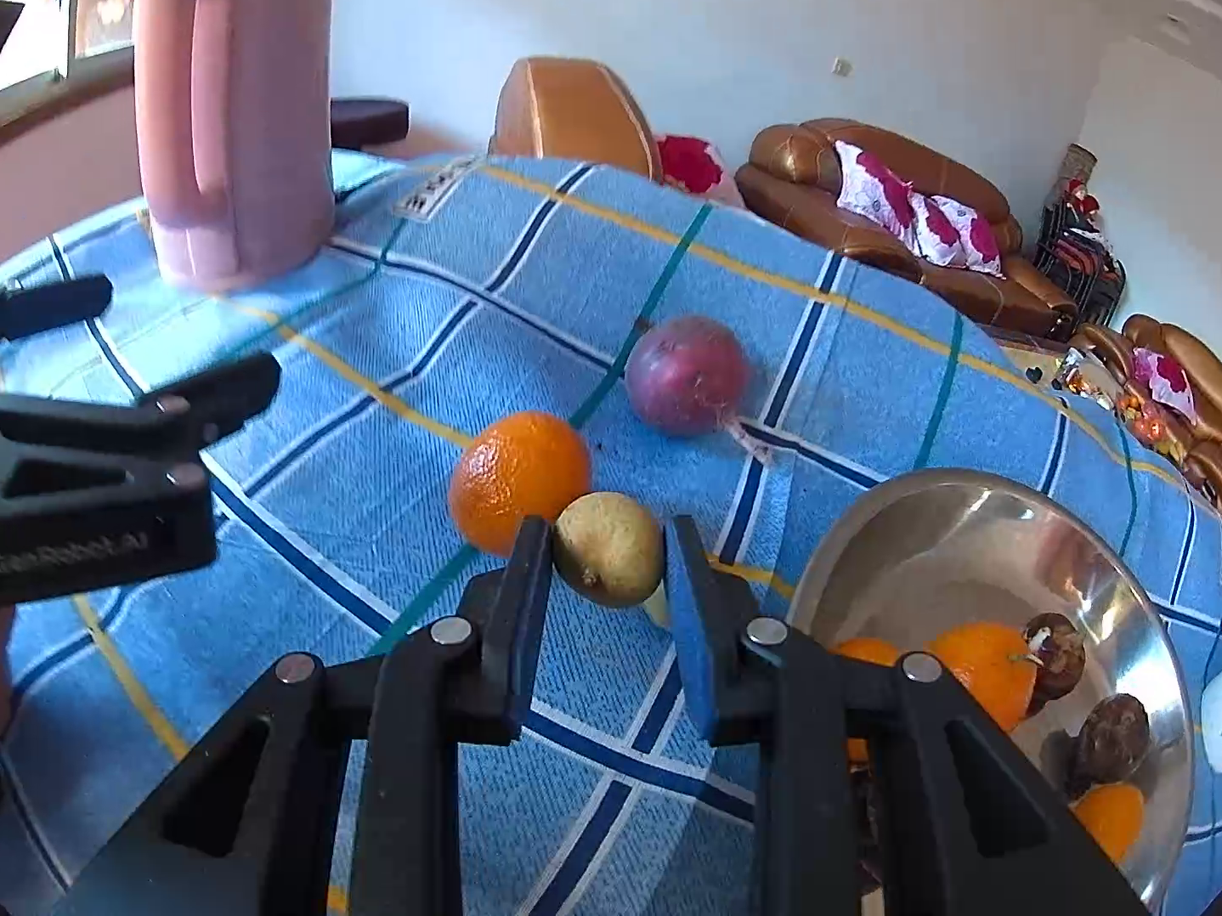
Question: Suppose you skip the purple round fruit located at <687, 375> except when it is nearer the camera than the small yellow-brown fruit located at <610, 549>. Do you skip the purple round fruit located at <687, 375>?
Answer: yes

Question: If a portrait-mode effect kept the foreground crisp and blurred the background, which of the small yellow-brown fruit located at <610, 549> or the purple round fruit located at <687, 375> would end up blurrier?
Answer: the purple round fruit

